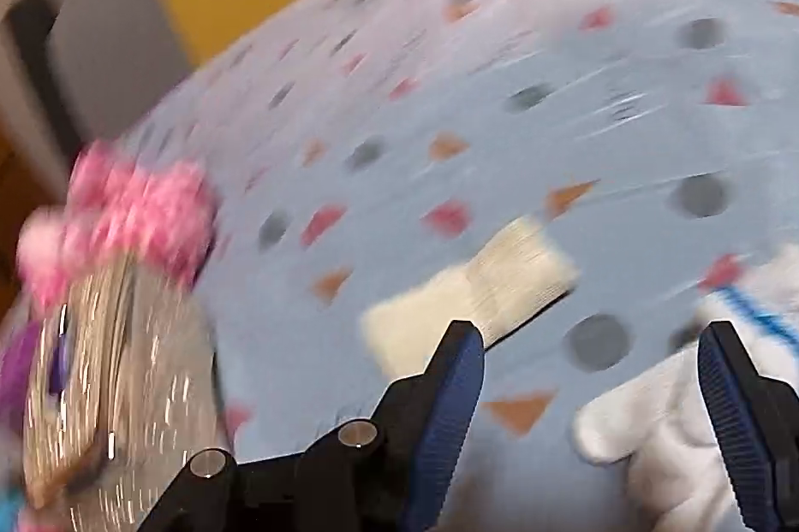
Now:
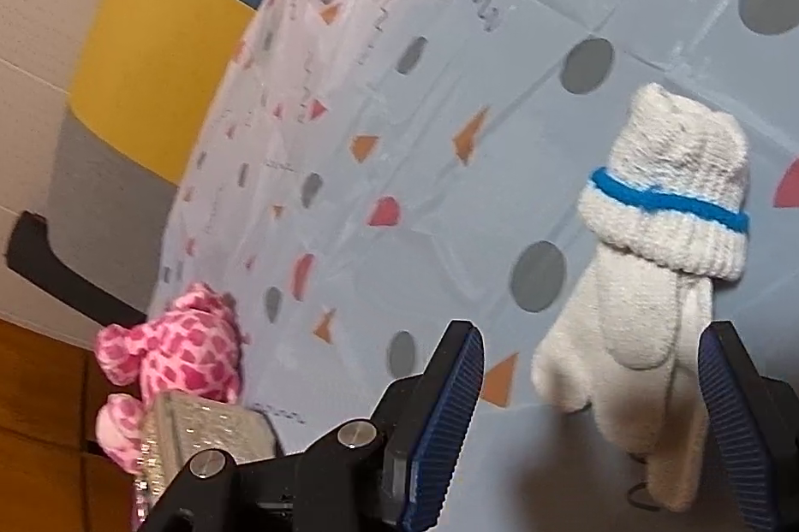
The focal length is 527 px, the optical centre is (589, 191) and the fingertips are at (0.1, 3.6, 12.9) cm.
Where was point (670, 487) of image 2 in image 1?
out of view
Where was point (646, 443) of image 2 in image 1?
[667, 505]
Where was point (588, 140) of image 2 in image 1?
[684, 257]
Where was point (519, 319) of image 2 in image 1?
[566, 368]
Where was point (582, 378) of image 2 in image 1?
[626, 437]
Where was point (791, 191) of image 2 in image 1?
out of view
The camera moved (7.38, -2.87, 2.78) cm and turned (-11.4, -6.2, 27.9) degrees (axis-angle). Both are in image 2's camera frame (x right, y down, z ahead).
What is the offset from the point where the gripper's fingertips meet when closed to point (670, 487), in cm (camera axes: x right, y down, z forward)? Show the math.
In image 1: out of view, so can't triangulate
Depth ≈ 14.3 cm
Right of the camera ≈ 2.5 cm
Down from the camera ≈ 9.1 cm
Offset = (right, down, depth) − fingertips = (2.5, 9.1, 14.3) − (0.1, 3.6, 12.9) = (2.4, 5.5, 1.4) cm
Would the fingertips close on that exact spot? no
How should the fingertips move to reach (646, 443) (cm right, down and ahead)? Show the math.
In image 1: (667, 505)
Lens distortion: too large to triangulate
Depth ≈ 15.1 cm
Right of the camera ≈ 1.8 cm
Down from the camera ≈ 7.9 cm
Offset = (right, down, depth) − fingertips = (1.8, 7.9, 15.1) − (0.1, 3.6, 12.9) = (1.7, 4.3, 2.2) cm
Would the fingertips close on that exact spot? no
